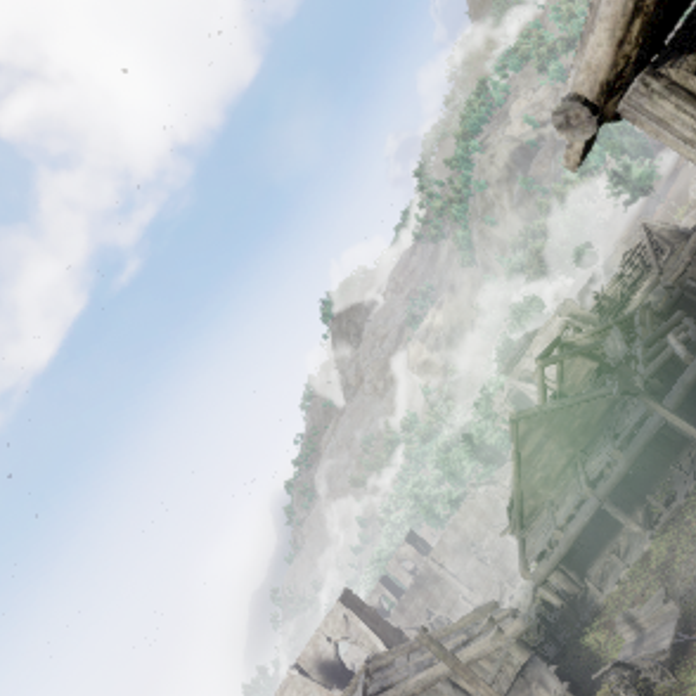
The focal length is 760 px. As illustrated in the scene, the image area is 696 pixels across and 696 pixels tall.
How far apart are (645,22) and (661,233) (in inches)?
2196

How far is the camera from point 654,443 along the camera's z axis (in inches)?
1261

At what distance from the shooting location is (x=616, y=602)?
30.4m

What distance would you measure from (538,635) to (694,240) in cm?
2837

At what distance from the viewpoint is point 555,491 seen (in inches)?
1337

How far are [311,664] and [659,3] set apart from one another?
5488 cm

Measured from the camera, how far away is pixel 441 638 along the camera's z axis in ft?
113

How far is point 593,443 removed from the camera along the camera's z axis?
3297cm

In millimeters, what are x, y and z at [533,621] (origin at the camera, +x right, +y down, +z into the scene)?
(9214, 12796, 40443)

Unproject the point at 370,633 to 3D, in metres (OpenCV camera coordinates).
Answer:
(1.48, 16.48, 50.13)

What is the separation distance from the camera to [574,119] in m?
4.85

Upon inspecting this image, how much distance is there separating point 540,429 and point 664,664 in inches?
478

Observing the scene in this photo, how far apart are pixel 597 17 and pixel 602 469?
30.6 metres

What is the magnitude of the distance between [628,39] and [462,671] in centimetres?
1966

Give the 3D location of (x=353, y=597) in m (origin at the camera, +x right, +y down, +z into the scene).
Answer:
(0.52, 15.57, 53.84)

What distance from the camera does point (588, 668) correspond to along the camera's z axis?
29.3 meters

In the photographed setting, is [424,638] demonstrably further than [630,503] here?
No

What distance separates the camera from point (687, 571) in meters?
26.0

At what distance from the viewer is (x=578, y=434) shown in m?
33.3
